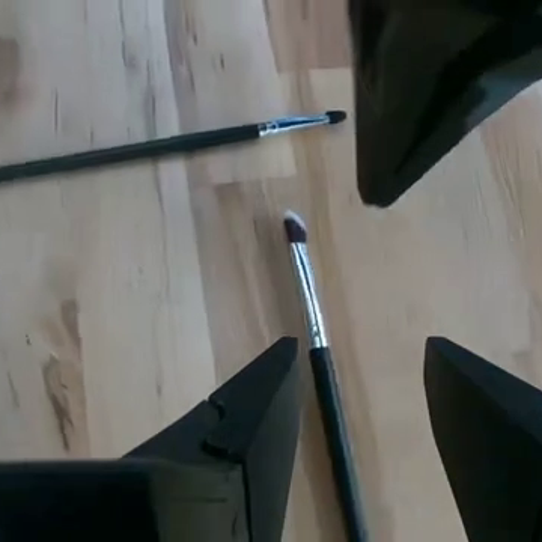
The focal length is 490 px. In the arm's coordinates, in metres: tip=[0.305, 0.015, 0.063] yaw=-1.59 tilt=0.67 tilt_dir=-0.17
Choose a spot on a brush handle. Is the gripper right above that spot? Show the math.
Brush handle: at (322, 368)
Going straight down, the gripper lands at: (327, 380)
Error right in the picture ≈ -0.002 m
Error up in the picture ≈ 0.004 m
Picture right, in the arm's axes = (cos(yaw), sin(yaw)) = (cos(-1.59), sin(-1.59)) = (-0.019, -1.000)
Picture up, in the arm's axes = (-sin(yaw), cos(yaw)) = (1.000, -0.019)
Move = error right × picture right + error up × picture up = -0.002 × (-0.019, -1.000) + 0.004 × (1.000, -0.019) = (0.004, 0.002) m
Target = tip + move = (0.305, 0.015) + (0.004, 0.002) = (0.309, 0.017) m
Length of the move = √(0.004² + 0.002²) = 0.004 m
Lined up (within 0.02 m)? 0.004 < 0.02, so yes
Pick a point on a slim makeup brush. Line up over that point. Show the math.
Slim makeup brush: at (202, 140)
Going straight down, the gripper lands at: (327, 380)
Error right in the picture ≈ -0.052 m
Error up in the picture ≈ 0.092 m
Picture right, in the arm's axes = (cos(yaw), sin(yaw)) = (cos(-1.59), sin(-1.59)) = (-0.019, -1.000)
Picture up, in the arm's axes = (-sin(yaw), cos(yaw)) = (1.000, -0.019)
Move = error right × picture right + error up × picture up = -0.052 × (-0.019, -1.000) + 0.092 × (1.000, -0.019) = (0.093, 0.050) m
Target = tip + move = (0.305, 0.015) + (0.093, 0.050) = (0.398, 0.065) m
Length of the move = √(0.093² + 0.050²) = 0.106 m
Lined up before moving (within 0.02 m)? 0.106 ≥ 0.02, so no
